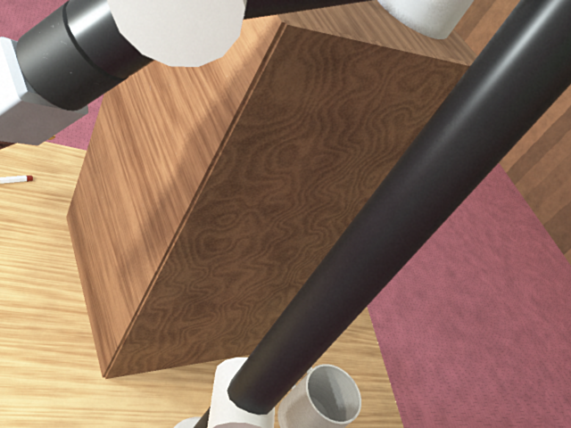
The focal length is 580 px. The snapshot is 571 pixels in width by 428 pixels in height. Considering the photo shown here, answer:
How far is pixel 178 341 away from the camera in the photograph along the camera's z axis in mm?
796

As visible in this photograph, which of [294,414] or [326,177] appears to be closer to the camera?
[326,177]

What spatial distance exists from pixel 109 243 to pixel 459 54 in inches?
19.46

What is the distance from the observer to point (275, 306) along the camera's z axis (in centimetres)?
82.6

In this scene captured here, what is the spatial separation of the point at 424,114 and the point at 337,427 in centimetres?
46.4

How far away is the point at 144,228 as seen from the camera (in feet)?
2.20

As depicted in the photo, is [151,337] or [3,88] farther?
[151,337]

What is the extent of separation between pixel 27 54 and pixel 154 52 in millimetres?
87

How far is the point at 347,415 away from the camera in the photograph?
2.843 ft

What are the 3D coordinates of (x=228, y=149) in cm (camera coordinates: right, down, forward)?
(-5.1, -5.8, 52.7)

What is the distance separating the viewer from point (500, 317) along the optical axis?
2.42 metres

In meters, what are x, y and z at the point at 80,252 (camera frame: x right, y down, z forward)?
(-0.309, 0.059, 0.885)

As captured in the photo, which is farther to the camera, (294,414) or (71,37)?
(294,414)

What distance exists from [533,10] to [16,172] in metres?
0.87

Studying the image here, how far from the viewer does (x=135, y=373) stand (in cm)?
82.3

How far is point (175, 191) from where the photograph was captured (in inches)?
23.66

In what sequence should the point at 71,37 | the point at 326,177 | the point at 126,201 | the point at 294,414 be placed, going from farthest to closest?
1. the point at 294,414
2. the point at 126,201
3. the point at 326,177
4. the point at 71,37

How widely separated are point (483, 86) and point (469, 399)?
1885 millimetres

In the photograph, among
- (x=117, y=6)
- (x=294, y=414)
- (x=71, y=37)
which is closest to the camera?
(x=117, y=6)

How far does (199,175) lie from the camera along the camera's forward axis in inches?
21.87

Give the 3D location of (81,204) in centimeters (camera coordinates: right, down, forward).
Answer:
(-30.6, -1.4, 88.0)

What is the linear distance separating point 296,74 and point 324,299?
0.19 meters

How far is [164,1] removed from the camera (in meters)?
0.31
